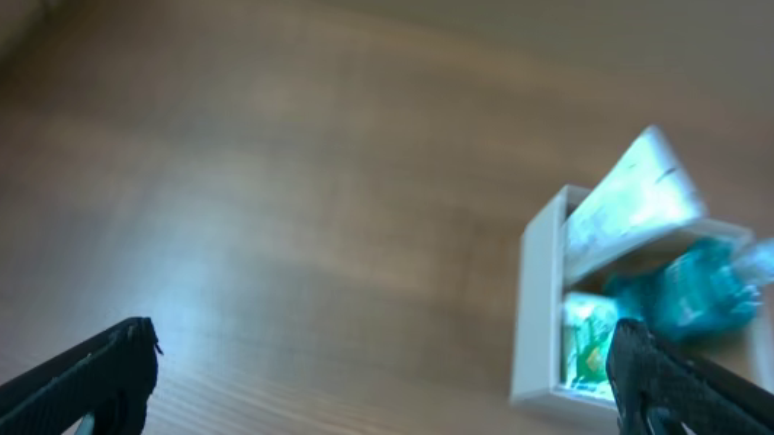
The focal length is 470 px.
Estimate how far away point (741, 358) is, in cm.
41.8
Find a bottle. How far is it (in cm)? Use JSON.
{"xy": [696, 299], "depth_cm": 41.8}
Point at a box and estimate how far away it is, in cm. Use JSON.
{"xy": [741, 353], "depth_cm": 42.0}
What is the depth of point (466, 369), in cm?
45.9
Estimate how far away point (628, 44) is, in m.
0.637
